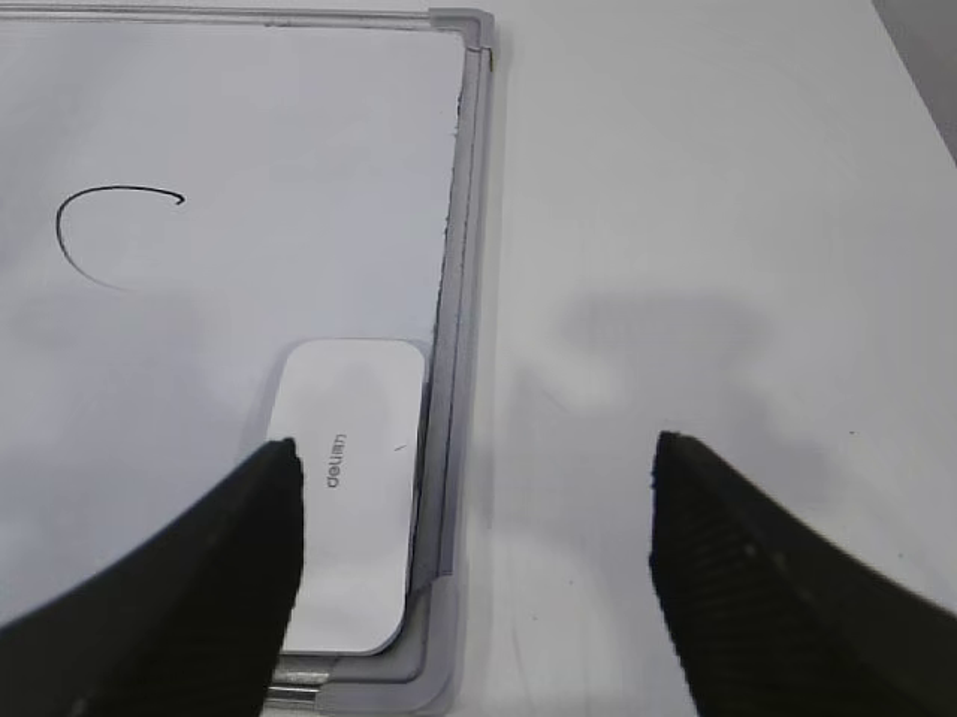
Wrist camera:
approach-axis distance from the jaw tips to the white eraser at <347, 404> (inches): 6.6
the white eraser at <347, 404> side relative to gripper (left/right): left
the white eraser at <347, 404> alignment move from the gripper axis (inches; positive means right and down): -2.0, 3.2
